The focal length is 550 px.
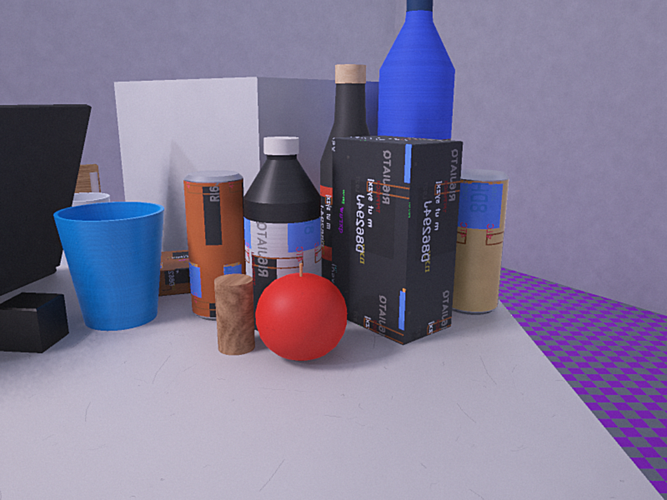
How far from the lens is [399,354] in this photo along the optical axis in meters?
0.448

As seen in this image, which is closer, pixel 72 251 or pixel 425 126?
pixel 72 251

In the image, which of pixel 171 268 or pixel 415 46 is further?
pixel 415 46

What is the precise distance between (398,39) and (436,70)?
0.060 metres

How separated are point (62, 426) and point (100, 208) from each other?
0.241 m

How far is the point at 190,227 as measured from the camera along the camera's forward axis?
495mm

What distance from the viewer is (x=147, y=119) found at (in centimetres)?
70.2

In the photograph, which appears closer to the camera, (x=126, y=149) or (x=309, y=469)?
(x=309, y=469)

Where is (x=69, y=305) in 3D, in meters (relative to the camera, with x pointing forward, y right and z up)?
(0.551, -0.263, -0.055)

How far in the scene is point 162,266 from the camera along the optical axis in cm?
58.5

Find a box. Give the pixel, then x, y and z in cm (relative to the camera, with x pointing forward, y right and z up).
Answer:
(396, 232), at (44.7, 5.1, 1.4)

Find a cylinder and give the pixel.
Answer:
(234, 314)

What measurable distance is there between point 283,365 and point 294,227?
113mm

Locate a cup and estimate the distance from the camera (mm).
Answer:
(113,261), 467 mm

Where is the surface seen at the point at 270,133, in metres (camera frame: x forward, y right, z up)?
(0.570, -0.065, 0.120)

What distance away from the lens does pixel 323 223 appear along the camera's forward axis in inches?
22.15

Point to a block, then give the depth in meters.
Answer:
(32,322), 0.439 meters

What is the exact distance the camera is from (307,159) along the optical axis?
615mm

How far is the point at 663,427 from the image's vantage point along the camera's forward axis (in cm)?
192.0

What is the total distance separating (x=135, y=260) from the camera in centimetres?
47.7

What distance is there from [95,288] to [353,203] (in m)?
0.234
